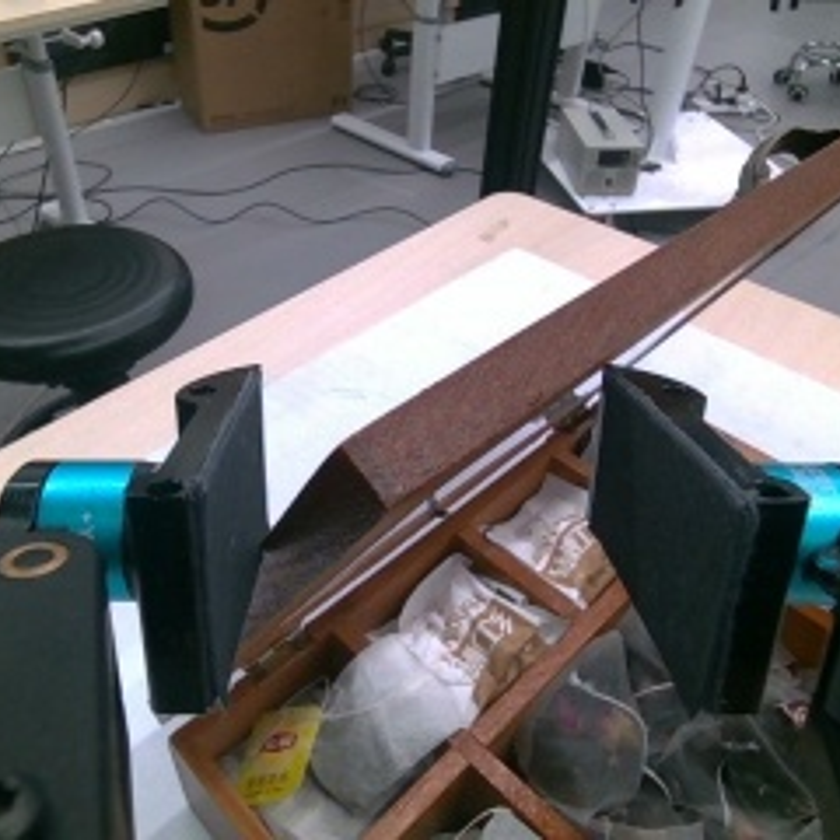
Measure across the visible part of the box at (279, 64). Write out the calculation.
True span ≈ 54.8 cm
Edges: (176, 64), (348, 64)
Span in pixels = 348 - 176 = 172 px
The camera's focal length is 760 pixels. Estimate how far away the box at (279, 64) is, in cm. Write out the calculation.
Distance = focal length × true span / span in pixels = 760 × 54.8 / 172 = 242.1 cm
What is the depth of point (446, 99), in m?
2.67
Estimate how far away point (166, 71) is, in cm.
253.1
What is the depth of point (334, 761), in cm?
23.1
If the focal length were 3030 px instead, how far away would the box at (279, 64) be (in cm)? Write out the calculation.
Distance = focal length × true span / span in pixels = 3030 × 54.8 / 172 = 965.4 cm
